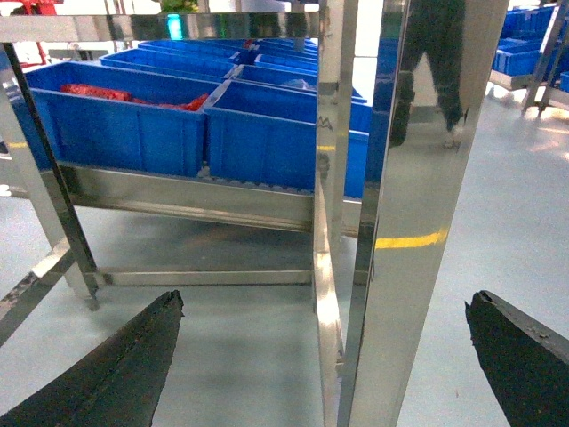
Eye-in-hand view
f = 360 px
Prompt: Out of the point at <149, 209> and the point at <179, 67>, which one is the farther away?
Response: The point at <179, 67>

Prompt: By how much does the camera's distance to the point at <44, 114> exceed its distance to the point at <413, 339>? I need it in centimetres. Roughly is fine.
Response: 56 centimetres

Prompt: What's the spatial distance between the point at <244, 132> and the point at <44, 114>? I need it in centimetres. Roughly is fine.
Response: 44 centimetres

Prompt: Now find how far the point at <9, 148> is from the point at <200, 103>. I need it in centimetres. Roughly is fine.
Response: 49 centimetres

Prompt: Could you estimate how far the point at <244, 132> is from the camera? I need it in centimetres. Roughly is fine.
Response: 83 centimetres

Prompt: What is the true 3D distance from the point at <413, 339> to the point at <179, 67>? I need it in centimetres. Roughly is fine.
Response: 151 centimetres

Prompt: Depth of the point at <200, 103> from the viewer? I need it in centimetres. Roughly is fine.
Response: 102 centimetres

